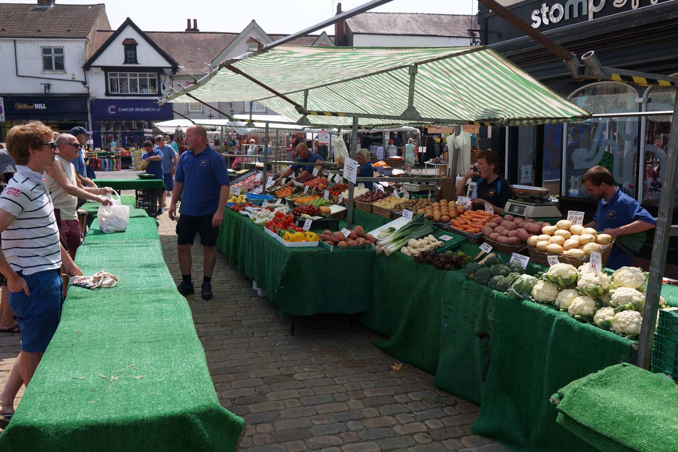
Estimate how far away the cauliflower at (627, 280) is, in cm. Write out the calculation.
Opposite edges: (611, 278), (646, 279)
True span ≈ 21.2 cm
Span in the image = sqrt((646 - 611)^2 + (279 - 278)^2) = 35 px
Focal length ≈ 540 px
Depth = focal length * true span / span in the image = 540 * 21.2 / 35 = 327.1 cm
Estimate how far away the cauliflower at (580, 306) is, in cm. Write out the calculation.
Opposite edges: (570, 303), (595, 311)
True span ≈ 15.5 cm
Span in the image = sqrt((595 - 570)^2 + (311 - 303)^2) = 26 px
Depth = focal length * true span / span in the image = 540 * 15.5 / 26 = 321.9 cm
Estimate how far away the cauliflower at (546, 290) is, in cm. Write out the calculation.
Opposite edges: (532, 288), (556, 297)
True span ≈ 16.3 cm
Span in the image = sqrt((556 - 532)^2 + (297 - 288)^2) = 26 px
Depth = focal length * true span / span in the image = 540 * 16.3 / 26 = 338.5 cm
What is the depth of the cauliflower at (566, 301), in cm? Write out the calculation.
Opposite edges: (574, 288), (558, 308)
True span ≈ 15.7 cm
Span in the image = sqrt((574 - 558)^2 + (308 - 288)^2) = 26 px
Depth = focal length * true span / span in the image = 540 * 15.7 / 26 = 326.1 cm
